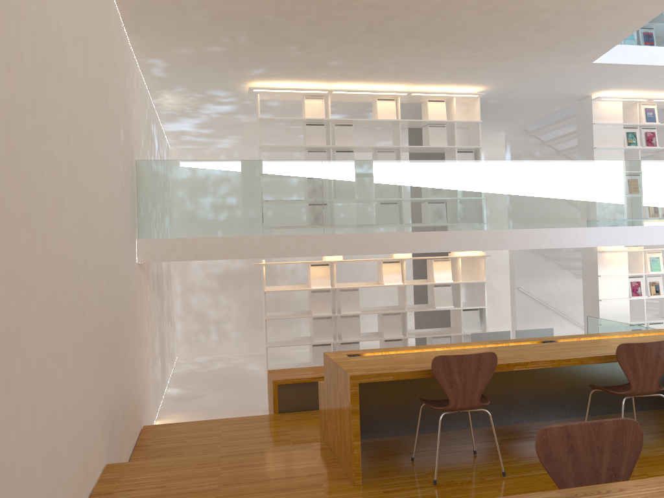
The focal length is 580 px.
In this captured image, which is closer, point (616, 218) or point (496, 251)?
point (616, 218)

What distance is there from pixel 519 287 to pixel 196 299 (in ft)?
19.1

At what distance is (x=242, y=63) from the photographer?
6.09 m

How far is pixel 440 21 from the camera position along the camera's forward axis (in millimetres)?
5265

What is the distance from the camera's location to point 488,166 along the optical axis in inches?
247

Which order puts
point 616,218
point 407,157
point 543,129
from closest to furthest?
point 616,218, point 543,129, point 407,157

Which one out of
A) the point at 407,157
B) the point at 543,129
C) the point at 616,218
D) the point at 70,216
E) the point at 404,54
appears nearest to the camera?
the point at 70,216

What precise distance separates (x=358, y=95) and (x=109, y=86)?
3.62 m

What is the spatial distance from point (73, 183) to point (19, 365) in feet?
3.98

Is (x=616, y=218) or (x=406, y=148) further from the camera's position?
(x=406, y=148)

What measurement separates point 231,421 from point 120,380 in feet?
5.06

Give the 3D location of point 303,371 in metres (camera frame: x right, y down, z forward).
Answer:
(-0.30, 1.30, 6.10)

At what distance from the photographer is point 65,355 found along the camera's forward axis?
272cm

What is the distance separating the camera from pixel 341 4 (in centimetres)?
487

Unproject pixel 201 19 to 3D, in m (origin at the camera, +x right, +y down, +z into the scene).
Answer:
(-1.14, -2.00, 5.02)

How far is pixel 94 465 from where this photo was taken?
328 cm

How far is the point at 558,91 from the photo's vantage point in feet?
24.9

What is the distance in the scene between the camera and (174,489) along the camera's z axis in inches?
125

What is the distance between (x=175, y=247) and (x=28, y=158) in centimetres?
326

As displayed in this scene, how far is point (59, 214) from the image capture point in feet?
8.89

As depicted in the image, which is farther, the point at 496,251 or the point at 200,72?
the point at 496,251

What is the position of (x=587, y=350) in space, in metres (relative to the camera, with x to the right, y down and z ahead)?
(1.61, 0.64, 3.63)

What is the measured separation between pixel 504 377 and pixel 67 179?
311cm
